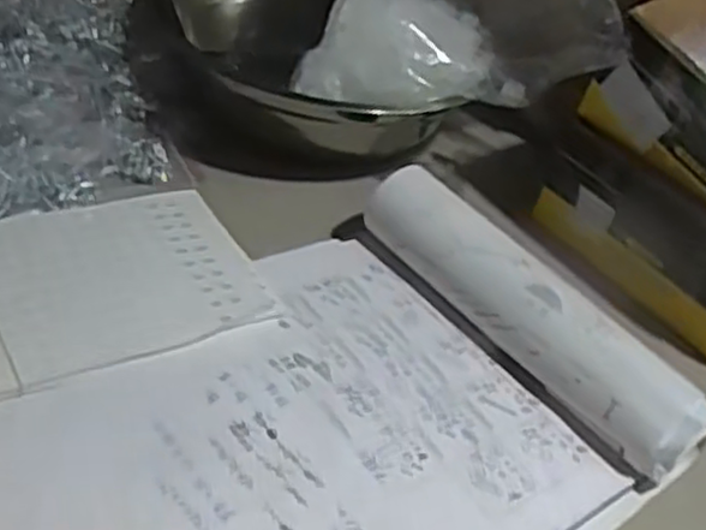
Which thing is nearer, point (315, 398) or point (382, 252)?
point (315, 398)

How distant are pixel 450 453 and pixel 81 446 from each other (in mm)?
174

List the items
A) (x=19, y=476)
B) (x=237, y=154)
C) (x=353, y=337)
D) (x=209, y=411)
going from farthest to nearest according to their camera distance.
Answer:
1. (x=237, y=154)
2. (x=353, y=337)
3. (x=209, y=411)
4. (x=19, y=476)

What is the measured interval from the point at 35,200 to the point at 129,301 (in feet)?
0.361

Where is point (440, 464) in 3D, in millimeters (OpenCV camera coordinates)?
(42, 96, 398)

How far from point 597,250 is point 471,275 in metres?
0.140

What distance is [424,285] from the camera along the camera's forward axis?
48.2cm

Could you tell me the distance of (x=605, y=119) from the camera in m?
0.537

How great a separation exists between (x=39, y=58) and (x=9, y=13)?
0.041 metres

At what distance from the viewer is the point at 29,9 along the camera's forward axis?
59.1 centimetres

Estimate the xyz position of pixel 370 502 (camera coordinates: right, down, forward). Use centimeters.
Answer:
(0.8, 10.8, 37.5)

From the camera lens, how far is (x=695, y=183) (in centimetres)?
49.6

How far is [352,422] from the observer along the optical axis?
0.408 m

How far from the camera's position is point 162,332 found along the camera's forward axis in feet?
1.418

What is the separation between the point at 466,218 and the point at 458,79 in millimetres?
121

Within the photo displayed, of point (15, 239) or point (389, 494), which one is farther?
point (15, 239)

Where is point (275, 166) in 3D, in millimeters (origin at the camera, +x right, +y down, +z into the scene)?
(-54, -68, 590)

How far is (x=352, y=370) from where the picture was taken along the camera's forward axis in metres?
0.436

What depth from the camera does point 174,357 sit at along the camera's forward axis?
1.387 feet

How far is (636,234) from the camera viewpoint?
1.759 feet

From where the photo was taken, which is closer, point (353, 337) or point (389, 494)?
point (389, 494)

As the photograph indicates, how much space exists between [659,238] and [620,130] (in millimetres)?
72

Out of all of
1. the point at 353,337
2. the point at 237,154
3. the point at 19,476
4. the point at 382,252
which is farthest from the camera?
the point at 237,154
